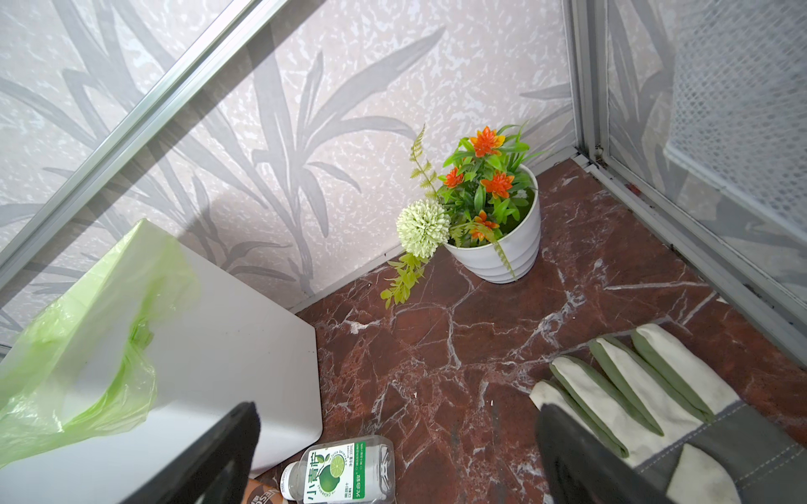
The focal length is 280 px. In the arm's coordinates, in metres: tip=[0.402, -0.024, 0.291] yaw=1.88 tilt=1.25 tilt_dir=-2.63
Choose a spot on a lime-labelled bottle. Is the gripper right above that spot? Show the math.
Lime-labelled bottle: pixel (343, 471)
Going straight down, the gripper lands at: (543, 483)
Gap right in the picture ≈ -0.218 m
Gap up in the picture ≈ 0.019 m
Picture right, in the arm's axes = (cos(yaw), sin(yaw)) = (cos(1.88), sin(1.88)) = (-0.304, 0.953)
Picture up, in the arm's axes = (-sin(yaw), cos(yaw)) = (-0.953, -0.304)
Move = gap right * picture right + gap up * picture up = -0.218 * (-0.304, 0.953) + 0.019 * (-0.953, -0.304) = (0.048, -0.214) m
Goal = tip + move = (0.402, -0.024) + (0.048, -0.214) = (0.450, -0.238) m
Distance to move = sqrt(0.048^2 + (-0.214)^2) = 0.219 m
Lined up (within 0.02 m)? 0.219 >= 0.02, so no
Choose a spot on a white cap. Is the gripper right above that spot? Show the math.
White cap: pixel (290, 468)
Going straight down, the gripper lands at: (543, 483)
Gap right in the picture ≈ -0.312 m
Gap up in the picture ≈ 0.028 m
Picture right, in the arm's axes = (cos(yaw), sin(yaw)) = (cos(1.88), sin(1.88)) = (-0.304, 0.953)
Picture up, in the arm's axes = (-sin(yaw), cos(yaw)) = (-0.953, -0.304)
Move = gap right * picture right + gap up * picture up = -0.312 * (-0.304, 0.953) + 0.028 * (-0.953, -0.304) = (0.068, -0.306) m
Goal = tip + move = (0.402, -0.024) + (0.068, -0.306) = (0.470, -0.330) m
Distance to move = sqrt(0.068^2 + (-0.306)^2) = 0.313 m
Lined up (within 0.02 m)? 0.313 >= 0.02, so no
